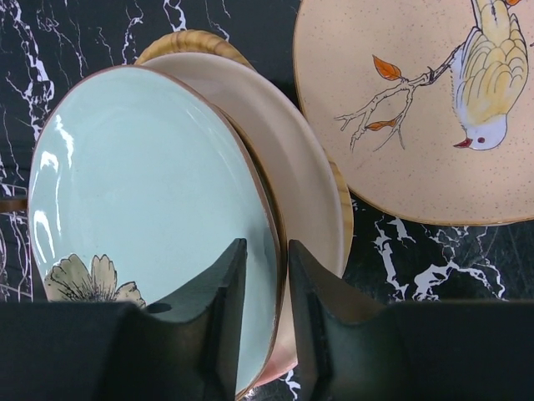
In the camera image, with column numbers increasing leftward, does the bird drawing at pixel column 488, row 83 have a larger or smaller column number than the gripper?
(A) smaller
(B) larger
A
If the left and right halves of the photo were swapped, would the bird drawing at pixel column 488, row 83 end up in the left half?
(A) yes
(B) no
A
